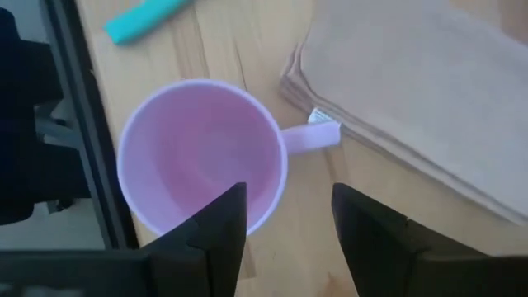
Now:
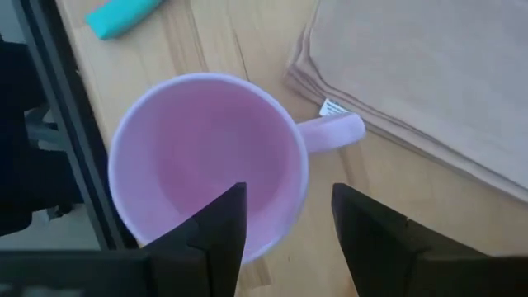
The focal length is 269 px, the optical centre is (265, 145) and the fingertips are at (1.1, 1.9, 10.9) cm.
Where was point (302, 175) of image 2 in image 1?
[281, 177]
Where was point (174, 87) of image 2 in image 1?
[176, 90]
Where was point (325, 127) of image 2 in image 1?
[305, 133]
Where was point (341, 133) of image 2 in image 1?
[318, 138]
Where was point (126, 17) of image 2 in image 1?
[139, 26]
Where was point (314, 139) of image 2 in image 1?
[295, 144]
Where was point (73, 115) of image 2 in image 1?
[87, 115]
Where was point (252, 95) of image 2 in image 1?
[244, 101]
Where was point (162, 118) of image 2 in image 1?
[166, 117]
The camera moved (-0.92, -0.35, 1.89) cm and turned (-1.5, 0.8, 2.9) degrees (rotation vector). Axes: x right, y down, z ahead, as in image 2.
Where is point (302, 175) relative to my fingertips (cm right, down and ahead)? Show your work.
In image 1: (281, 177)
Lens distortion: small
With the camera's turn undone = (281, 177) rotated by (1.5, -0.8, -2.9) degrees = (279, 169)
Shift in x = 279 - 302 = -23 px
Pixels from centre = 279 - 265 = 14 px
Depth = (focal length * move right - pixels from centre * move ahead) / shift = (269 * (-0.92) - 14 * 1.89) / (-23) = (-247.48 - 26.46) / (-23) = -273.94 / (-23) = 11.9 cm
Right of the camera = (x - centre x) * depth / focal length = (302 - 265) * 11.9 / 269 = 1.6 cm
Down from the camera = (y - centre y) * depth / focal length = (175 - 145) * 11.9 / 269 = 1.3 cm
Offset = (right, down, depth) - fingertips = (1.6, 1.3, 11.9) - (1.1, 1.9, 10.9) = (0.5, -0.6, 1.0) cm
Is that point where the fingertips would close? maybe
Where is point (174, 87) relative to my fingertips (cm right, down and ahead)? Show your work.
In image 1: (176, 90)
Lens distortion: small
With the camera's turn undone = (176, 90) rotated by (1.5, -0.8, -2.9) degrees = (168, 87)
Shift in x = 168 - 174 = -6 px, too small to triangulate
Depth: about 11.4 cm
Right of the camera = (x - centre x) * depth / focal length = (174 - 265) * 11.4 / 269 = -3.9 cm
Down from the camera = (y - centre y) * depth / focal length = (87 - 145) * 11.4 / 269 = -2.5 cm
Offset = (right, down, depth) - fingertips = (-3.9, -2.5, 11.4) - (1.1, 1.9, 10.9) = (-5.0, -4.4, 0.5) cm
Is that point where the fingertips would close? no
